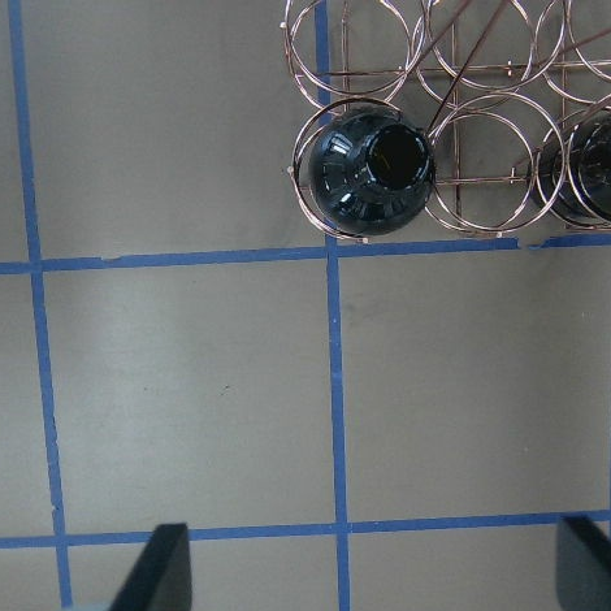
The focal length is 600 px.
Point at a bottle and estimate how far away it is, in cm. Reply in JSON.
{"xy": [371, 161], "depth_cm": 23.7}
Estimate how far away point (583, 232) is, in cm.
49.2
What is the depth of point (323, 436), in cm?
51.3
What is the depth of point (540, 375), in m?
0.508
